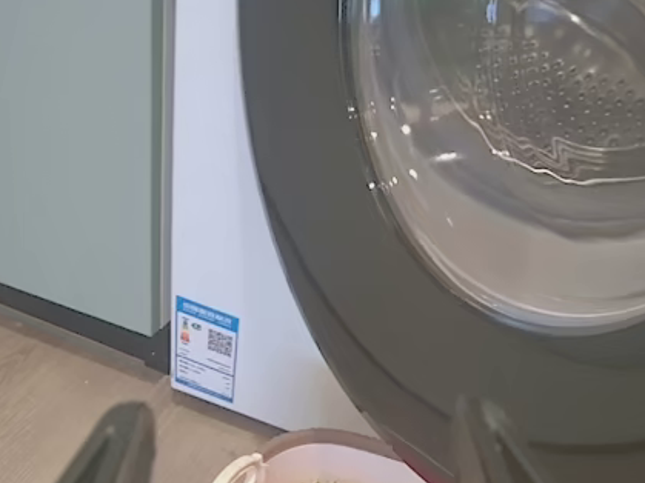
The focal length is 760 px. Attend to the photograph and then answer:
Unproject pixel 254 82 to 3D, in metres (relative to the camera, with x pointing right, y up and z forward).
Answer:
(-0.048, 0.110, 0.552)

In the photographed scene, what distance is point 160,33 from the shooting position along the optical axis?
1.971 feet

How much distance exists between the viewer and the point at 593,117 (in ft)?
1.72

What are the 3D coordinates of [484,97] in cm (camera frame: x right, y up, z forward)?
(11.2, 9.9, 54.5)

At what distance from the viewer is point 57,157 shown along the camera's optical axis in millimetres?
697

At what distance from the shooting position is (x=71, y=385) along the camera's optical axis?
808 mm

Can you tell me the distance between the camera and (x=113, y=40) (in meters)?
0.62

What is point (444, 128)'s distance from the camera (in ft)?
1.83

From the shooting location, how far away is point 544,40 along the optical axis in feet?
1.69

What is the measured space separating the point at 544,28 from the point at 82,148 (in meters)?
0.40

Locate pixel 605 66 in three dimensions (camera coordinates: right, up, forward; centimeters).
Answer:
(18.4, 11.3, 50.9)

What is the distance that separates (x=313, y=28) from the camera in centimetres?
52.8

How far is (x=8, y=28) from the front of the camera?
65.1cm
